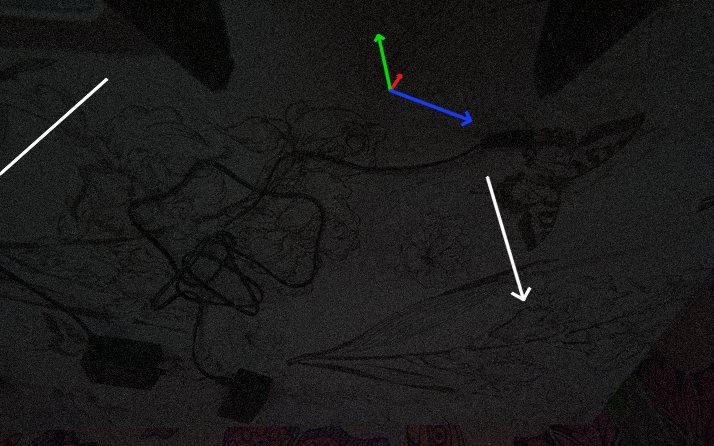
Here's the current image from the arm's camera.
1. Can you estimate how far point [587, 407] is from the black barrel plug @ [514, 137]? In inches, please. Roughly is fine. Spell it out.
Thirteen inches.
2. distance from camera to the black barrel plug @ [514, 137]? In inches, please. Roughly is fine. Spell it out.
Six inches.
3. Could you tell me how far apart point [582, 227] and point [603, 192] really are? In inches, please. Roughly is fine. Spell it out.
One inch.
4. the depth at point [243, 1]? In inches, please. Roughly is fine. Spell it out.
Six inches.
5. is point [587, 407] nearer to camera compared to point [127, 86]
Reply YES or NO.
NO.
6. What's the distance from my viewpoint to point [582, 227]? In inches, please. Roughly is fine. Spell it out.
Eight inches.
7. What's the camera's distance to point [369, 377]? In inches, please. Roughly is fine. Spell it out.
Twelve inches.
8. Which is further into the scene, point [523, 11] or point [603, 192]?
Point [603, 192].
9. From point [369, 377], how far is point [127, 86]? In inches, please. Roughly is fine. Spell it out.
Eleven inches.
